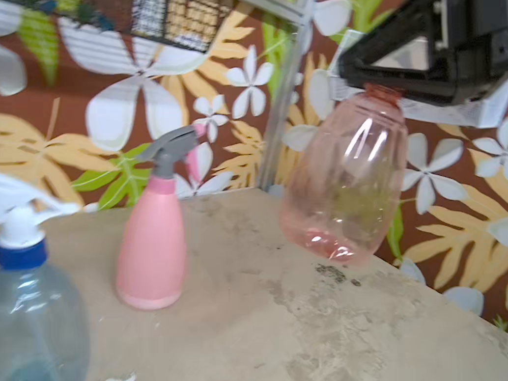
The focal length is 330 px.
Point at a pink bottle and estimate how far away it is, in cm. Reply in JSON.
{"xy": [150, 274], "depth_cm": 38.5}
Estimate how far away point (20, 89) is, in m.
0.459
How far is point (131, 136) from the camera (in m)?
0.608
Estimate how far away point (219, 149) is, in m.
0.777
